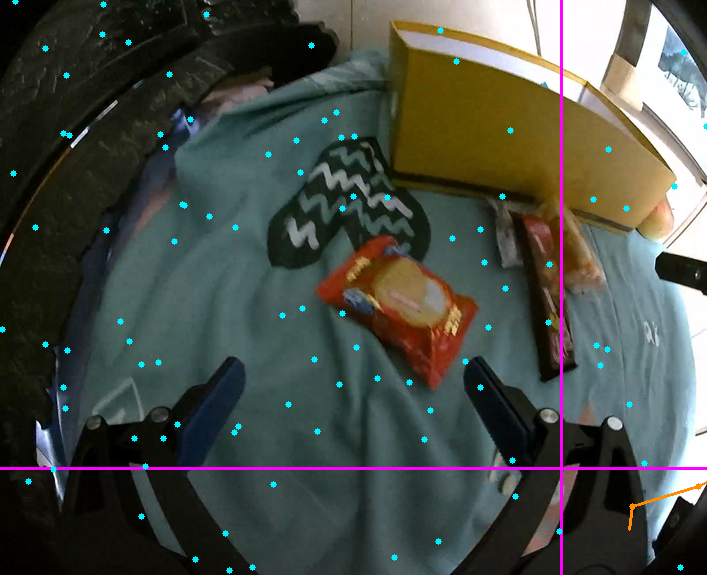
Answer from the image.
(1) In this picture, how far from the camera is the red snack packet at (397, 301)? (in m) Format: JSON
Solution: {"result_m": 0.147}
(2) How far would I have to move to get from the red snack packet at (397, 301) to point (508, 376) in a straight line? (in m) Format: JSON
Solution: {"result_m": 0.091}
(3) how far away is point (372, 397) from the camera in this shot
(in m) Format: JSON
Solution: {"result_m": 0.141}
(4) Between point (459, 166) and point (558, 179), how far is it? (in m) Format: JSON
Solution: {"result_m": 0.096}
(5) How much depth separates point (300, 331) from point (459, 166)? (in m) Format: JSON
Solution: {"result_m": 0.029}
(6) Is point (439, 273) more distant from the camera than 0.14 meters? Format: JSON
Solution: {"result": true}
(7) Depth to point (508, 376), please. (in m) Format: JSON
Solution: {"result_m": 0.147}
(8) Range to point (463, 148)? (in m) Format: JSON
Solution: {"result_m": 0.173}
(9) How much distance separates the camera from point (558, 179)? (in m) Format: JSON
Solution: {"result_m": 0.174}
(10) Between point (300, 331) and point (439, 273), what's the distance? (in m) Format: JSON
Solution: {"result_m": 0.101}
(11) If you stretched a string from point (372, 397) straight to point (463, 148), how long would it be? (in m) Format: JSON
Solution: {"result_m": 0.181}
